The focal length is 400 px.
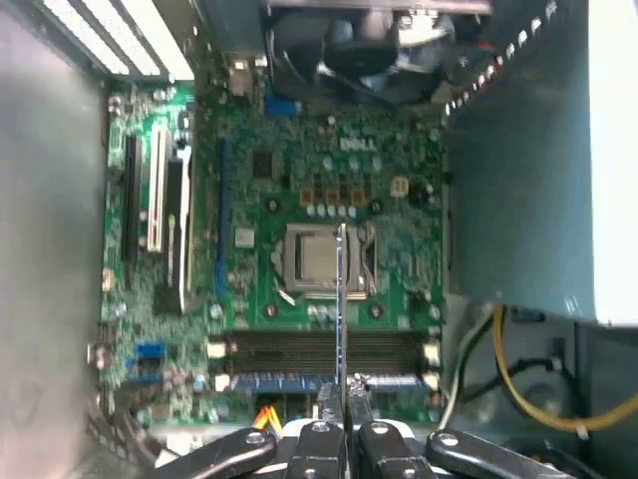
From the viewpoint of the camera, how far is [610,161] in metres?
0.15

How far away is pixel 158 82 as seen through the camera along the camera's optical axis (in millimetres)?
286

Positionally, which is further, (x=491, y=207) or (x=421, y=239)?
(x=421, y=239)

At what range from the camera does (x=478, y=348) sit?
299mm

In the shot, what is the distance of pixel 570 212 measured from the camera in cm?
16.4

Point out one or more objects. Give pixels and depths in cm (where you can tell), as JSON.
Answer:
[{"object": "CPU socket", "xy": [317, 261], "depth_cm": 28.0}, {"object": "yellow cable", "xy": [532, 410]}, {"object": "motherboard", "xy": [250, 200], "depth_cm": 28.6}, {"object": "fan", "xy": [369, 51], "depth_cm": 18.5}]

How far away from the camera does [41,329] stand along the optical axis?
8.61 inches

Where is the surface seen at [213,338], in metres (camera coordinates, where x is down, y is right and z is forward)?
(0.062, -0.069, 0.261)

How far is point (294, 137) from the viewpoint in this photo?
0.29 m

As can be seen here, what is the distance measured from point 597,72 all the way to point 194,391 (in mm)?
286

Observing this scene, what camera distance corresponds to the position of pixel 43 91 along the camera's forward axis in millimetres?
220

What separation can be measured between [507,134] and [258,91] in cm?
17.1

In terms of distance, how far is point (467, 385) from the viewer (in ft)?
0.97

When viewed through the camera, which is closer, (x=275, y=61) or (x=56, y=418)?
(x=275, y=61)

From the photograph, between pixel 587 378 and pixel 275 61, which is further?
pixel 587 378

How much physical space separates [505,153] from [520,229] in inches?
1.81

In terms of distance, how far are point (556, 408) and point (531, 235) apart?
0.606 feet

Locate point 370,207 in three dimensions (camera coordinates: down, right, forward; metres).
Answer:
(-0.028, 0.038, 0.289)
